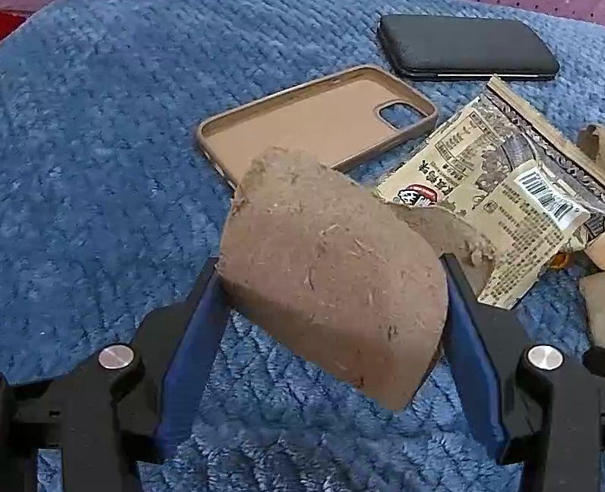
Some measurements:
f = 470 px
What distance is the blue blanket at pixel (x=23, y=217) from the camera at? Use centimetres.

Its depth is about 21.7 cm.

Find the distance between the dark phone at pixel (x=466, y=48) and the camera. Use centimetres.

The camera is 33.5 cm from the dark phone at pixel (x=466, y=48).

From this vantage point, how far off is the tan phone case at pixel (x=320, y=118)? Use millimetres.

Around 286 mm.

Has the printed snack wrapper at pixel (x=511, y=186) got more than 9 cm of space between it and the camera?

Yes

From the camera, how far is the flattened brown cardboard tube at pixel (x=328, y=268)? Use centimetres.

11.0 cm or so.

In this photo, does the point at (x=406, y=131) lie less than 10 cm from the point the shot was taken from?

No

